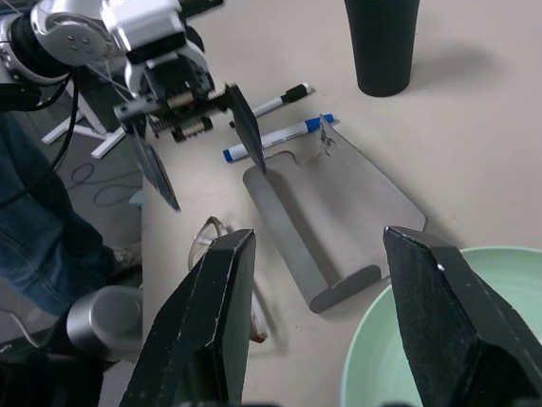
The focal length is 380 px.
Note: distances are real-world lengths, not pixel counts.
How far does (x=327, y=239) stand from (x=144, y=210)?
0.628 ft

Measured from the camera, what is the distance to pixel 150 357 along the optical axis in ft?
0.202

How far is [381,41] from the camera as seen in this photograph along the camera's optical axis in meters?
0.358

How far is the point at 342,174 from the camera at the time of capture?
34.2cm

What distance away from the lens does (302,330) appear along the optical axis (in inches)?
10.33

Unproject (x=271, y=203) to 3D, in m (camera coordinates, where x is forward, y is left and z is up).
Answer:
(0.321, -0.001, 0.000)

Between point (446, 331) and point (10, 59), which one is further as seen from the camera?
point (10, 59)

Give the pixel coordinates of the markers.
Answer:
[283,135]

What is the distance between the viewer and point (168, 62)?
25.9 cm

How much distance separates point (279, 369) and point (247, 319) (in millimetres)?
185

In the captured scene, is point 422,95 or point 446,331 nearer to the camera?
point 446,331

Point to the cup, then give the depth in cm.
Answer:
(383, 31), 34.9 cm

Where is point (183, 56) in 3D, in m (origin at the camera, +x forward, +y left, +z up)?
(0.262, 0.061, 0.103)

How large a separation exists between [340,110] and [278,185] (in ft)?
0.411

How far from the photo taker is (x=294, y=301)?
10.97 inches

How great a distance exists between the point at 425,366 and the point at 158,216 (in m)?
0.329

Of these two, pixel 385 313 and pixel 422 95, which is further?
pixel 422 95

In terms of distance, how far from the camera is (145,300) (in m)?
0.311

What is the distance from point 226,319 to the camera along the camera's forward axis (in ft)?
0.216
